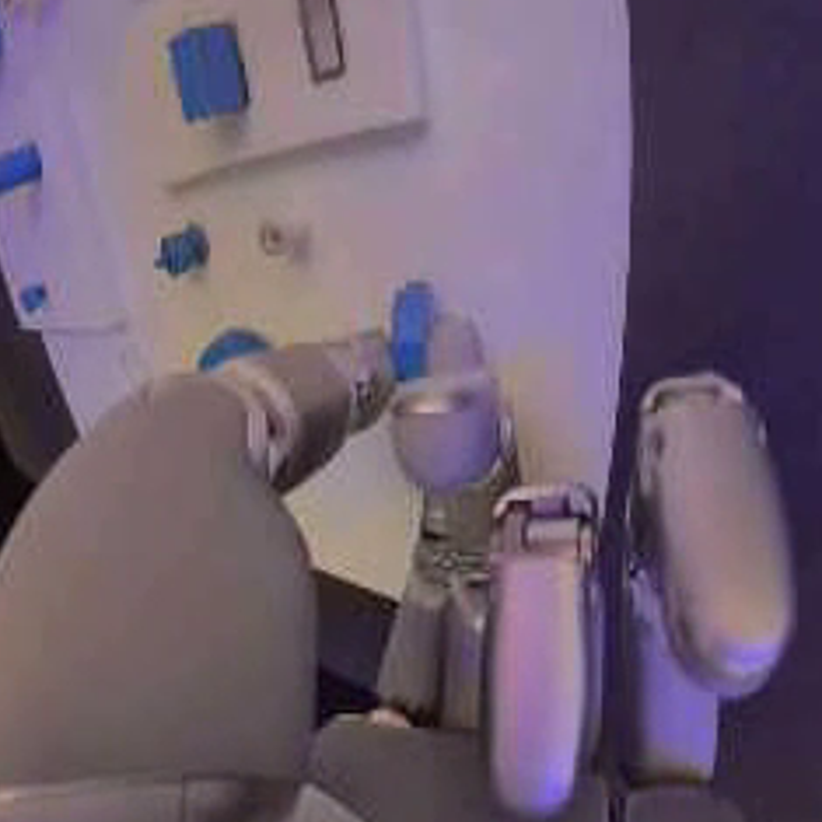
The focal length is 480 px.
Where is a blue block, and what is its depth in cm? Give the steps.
Position in the image: (208, 61)
Edge pixels: (199, 26), (217, 115)
Size in the image = √((217 - 199)² + (115 - 26)²) = 91 px
True size ≈ 2.3 cm
Depth = focal length × true size / size in the image = 480 × 2.3 / 91 = 12.1 cm
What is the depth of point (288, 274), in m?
0.166
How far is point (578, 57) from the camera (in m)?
0.089
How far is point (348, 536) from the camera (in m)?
0.222
